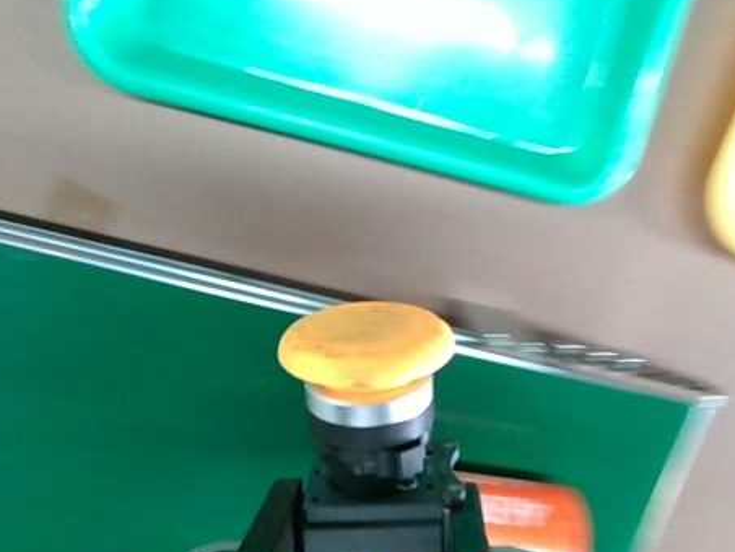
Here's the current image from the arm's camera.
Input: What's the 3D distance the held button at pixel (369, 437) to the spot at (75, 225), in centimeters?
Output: 23.5
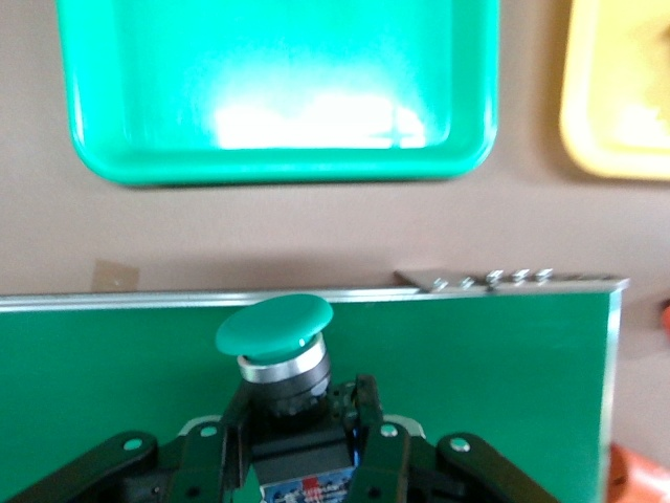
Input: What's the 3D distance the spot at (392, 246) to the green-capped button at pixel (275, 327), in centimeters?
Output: 15.7
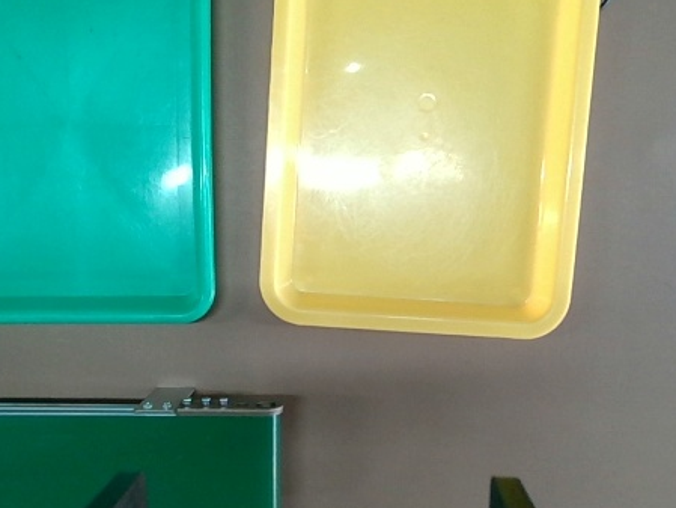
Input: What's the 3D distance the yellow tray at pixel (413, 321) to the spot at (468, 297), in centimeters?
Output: 6.0
